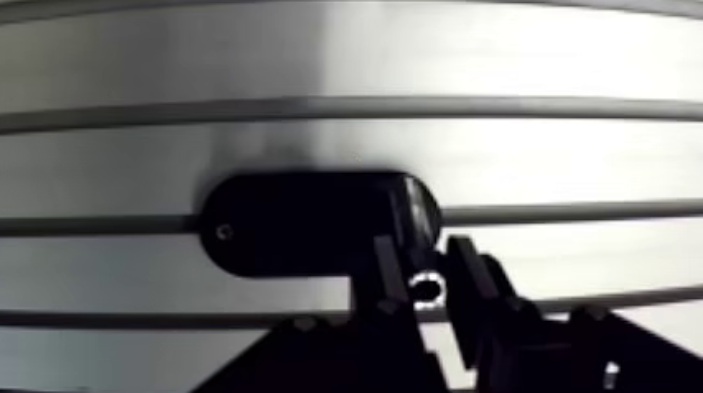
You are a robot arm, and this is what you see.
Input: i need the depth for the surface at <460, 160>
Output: 27.5 centimeters
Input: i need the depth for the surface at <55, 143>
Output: 25.6 centimeters
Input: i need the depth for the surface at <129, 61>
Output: 24.8 centimeters
